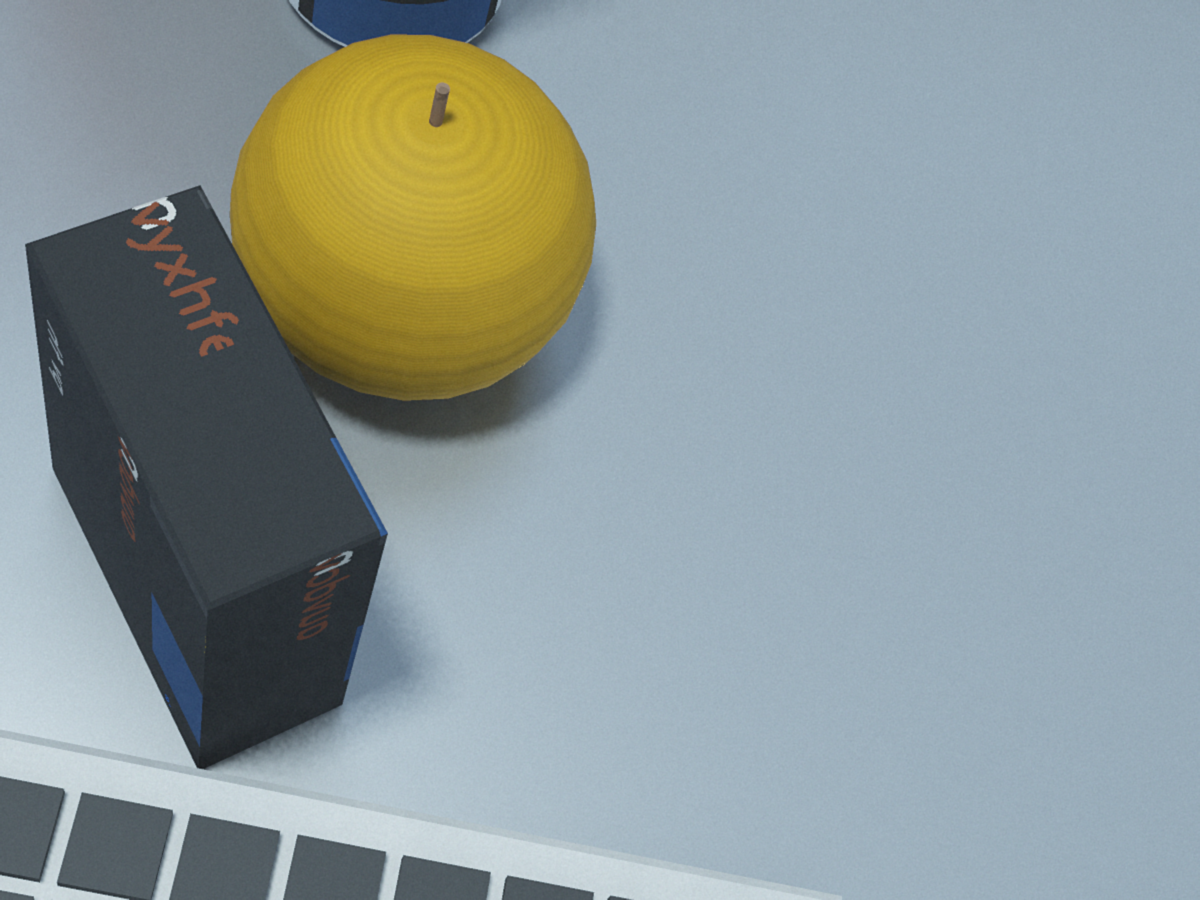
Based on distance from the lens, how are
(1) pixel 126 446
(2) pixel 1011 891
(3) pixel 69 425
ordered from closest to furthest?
(1) pixel 126 446 → (3) pixel 69 425 → (2) pixel 1011 891

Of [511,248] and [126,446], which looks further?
[511,248]

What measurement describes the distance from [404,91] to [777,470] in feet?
0.384

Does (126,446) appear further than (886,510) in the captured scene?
No

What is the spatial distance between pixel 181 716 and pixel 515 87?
132mm

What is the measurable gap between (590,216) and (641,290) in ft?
0.175

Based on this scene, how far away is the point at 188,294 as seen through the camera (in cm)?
29.8

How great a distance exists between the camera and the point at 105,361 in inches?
11.41

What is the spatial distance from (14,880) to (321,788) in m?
0.058

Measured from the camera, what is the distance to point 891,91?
45.7 centimetres

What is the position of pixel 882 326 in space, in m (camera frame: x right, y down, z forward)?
(0.064, -0.028, 0.426)

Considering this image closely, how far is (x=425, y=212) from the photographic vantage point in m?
0.340

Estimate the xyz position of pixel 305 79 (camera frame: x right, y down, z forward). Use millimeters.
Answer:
(-56, -70, 356)

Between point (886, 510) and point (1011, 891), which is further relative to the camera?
point (886, 510)

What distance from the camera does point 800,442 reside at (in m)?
0.408

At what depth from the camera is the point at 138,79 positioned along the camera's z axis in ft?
1.359

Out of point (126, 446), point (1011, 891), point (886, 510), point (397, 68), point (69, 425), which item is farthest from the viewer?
point (886, 510)

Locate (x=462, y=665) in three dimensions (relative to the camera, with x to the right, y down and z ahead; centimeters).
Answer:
(-2.7, 4.2, 37.1)

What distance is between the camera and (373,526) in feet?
0.941

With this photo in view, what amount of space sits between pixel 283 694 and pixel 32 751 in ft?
0.148

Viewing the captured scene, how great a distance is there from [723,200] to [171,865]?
0.640 ft

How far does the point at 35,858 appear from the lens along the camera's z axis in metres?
0.322

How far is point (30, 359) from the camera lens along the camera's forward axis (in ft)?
1.247
